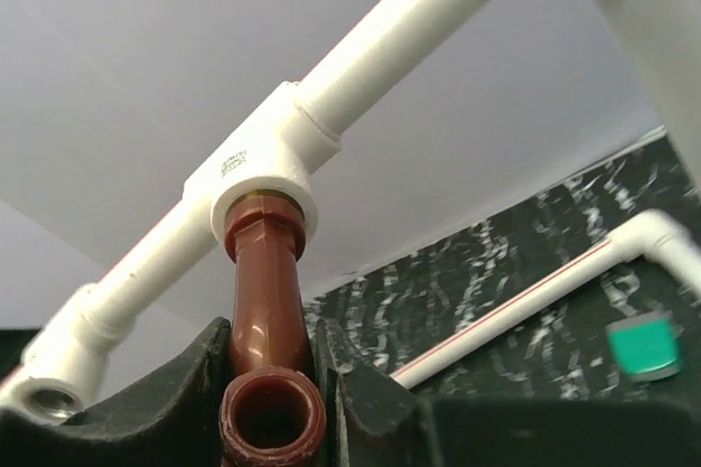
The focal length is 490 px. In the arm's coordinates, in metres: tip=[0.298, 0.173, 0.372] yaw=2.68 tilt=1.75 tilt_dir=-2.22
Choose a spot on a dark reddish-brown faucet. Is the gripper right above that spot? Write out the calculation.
Dark reddish-brown faucet: pixel (270, 407)
Going straight down, the gripper lands: below the picture
Gap right in the picture ≈ 0.010 m
Gap up in the picture ≈ -0.040 m, ignoring height (the point only appears above the landing spot because of the viewpoint)
Picture right, in the arm's axes = (cos(yaw), sin(yaw)) = (cos(2.68), sin(2.68)) = (-0.895, 0.445)
Picture up, in the arm's axes = (-sin(yaw), cos(yaw)) = (-0.445, -0.895)
Move = gap right × picture right + gap up × picture up = 0.010 × (-0.895, 0.445) + (-0.040) × (-0.445, -0.895) = (0.009, 0.040) m
Target = tip + move = (0.298, 0.173) + (0.009, 0.040) = (0.307, 0.213) m
Distance to move = √(0.009² + 0.040²) = 0.041 m
Lined up (within 0.02 m)? 0.041 ≥ 0.02, so no
